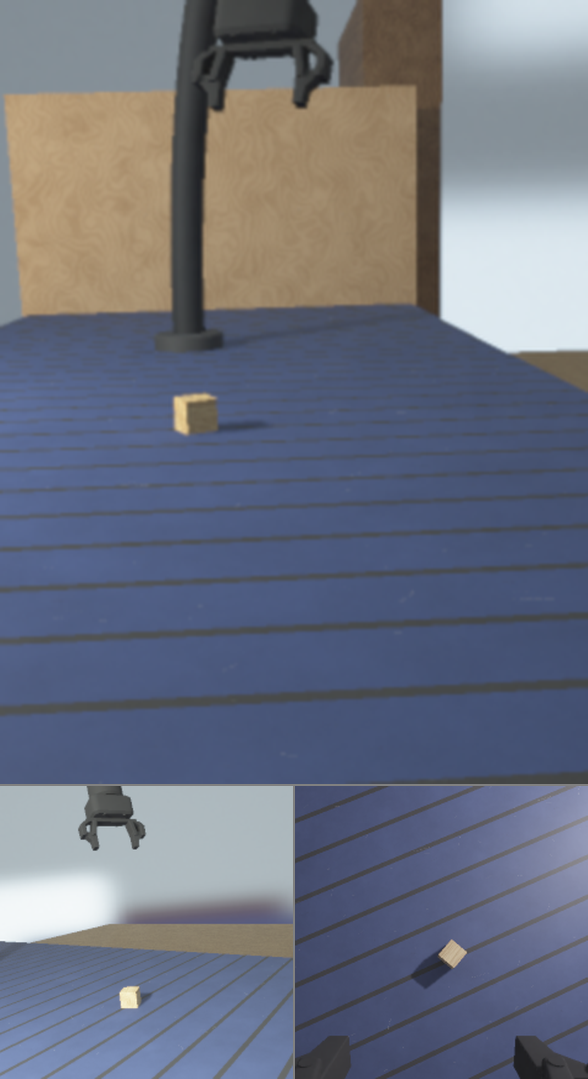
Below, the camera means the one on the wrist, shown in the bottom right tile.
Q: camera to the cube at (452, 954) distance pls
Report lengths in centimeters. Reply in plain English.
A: From where the picture was taken, the cube at (452, 954) is about 32.3 cm away.
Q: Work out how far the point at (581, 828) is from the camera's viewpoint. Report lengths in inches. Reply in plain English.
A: The point at (581, 828) lies at roughly 15.6 in from the camera.
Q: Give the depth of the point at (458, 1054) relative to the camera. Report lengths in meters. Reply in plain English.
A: The point at (458, 1054) appears at a camera distance of 0.323 m.
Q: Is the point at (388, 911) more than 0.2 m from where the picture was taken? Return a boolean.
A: True
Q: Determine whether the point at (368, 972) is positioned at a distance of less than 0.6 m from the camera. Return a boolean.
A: True
